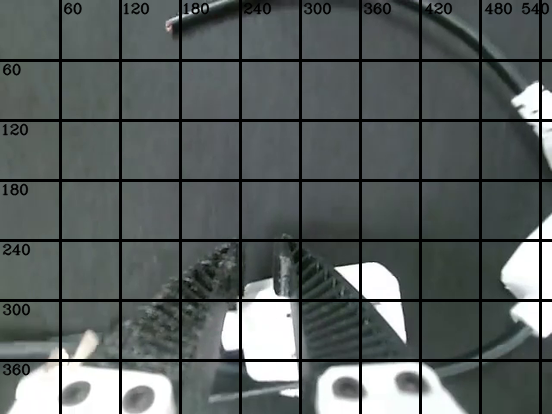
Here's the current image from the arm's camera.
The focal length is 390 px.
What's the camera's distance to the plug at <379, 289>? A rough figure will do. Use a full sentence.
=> The plug at <379, 289> has a depth from the camera of 132 mm.
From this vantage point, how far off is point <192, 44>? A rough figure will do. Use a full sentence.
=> From the lens, point <192, 44> is about 129 mm away.
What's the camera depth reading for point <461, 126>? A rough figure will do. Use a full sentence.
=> Point <461, 126> is at a depth of 128 mm.
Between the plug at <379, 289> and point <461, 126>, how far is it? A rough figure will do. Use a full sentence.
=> A string stretched from point <461, 126> to the plug at <379, 289> would measure 60 mm.
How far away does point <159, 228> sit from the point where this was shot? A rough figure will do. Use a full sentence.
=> The camera sees point <159, 228> at a depth of 133 mm.
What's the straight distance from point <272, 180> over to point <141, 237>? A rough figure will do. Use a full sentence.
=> The direct distance between point <272, 180> and point <141, 237> works out to 48 mm.
